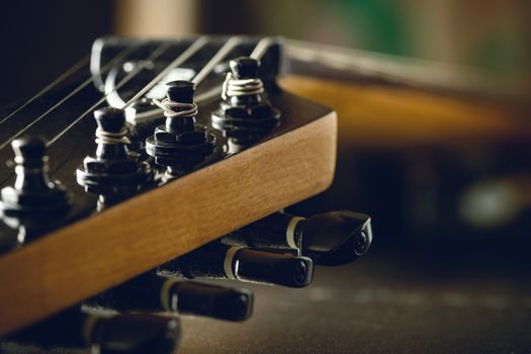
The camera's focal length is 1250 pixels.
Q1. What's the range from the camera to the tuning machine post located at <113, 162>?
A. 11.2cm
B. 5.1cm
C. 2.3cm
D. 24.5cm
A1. D.

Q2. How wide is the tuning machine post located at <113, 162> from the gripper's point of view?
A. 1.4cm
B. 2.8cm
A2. A.

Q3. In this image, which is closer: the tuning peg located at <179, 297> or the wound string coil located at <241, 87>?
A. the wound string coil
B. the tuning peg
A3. B.

